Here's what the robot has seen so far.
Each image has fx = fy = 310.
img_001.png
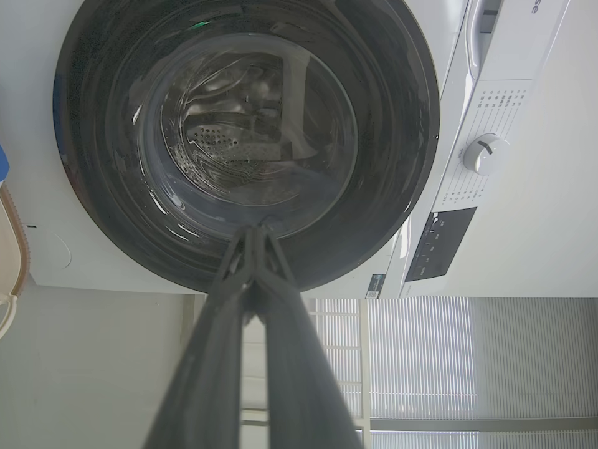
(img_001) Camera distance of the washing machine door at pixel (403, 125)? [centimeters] 40.0 cm
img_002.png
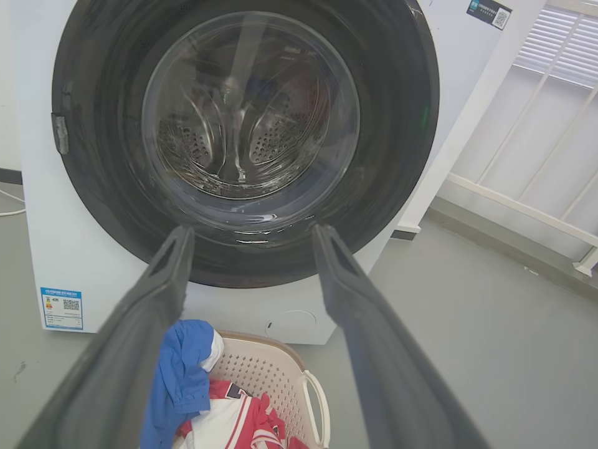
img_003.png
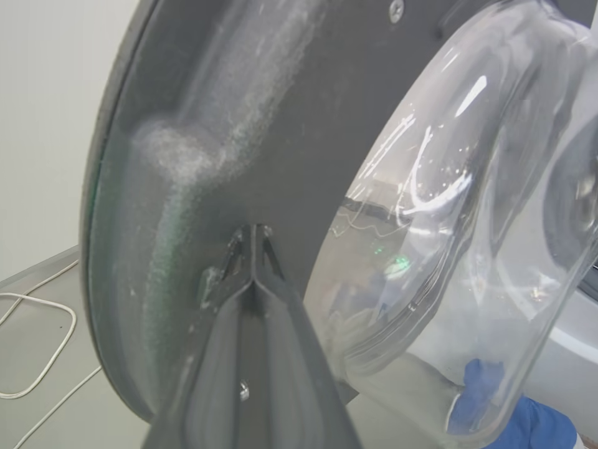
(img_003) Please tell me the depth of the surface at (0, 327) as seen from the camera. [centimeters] 58.4 cm
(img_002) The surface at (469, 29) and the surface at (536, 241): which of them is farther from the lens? The surface at (536, 241)
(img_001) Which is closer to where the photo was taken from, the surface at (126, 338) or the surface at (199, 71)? The surface at (199, 71)
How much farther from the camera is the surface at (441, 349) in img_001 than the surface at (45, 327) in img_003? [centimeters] 125.7 cm
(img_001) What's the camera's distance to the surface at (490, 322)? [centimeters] 180.0 cm
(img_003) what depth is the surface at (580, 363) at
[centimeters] 49.1 cm
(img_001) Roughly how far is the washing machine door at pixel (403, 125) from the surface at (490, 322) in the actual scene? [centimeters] 179.4 cm
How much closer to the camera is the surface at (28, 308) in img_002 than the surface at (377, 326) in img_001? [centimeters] 130.9 cm
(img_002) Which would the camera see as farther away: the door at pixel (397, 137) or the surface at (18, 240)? The surface at (18, 240)
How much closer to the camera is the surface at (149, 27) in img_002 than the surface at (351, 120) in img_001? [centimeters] 10.5 cm
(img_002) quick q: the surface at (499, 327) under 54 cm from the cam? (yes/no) No
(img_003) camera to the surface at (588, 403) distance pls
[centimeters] 50.8 cm
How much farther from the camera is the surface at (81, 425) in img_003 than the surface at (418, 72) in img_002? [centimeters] 10.8 cm
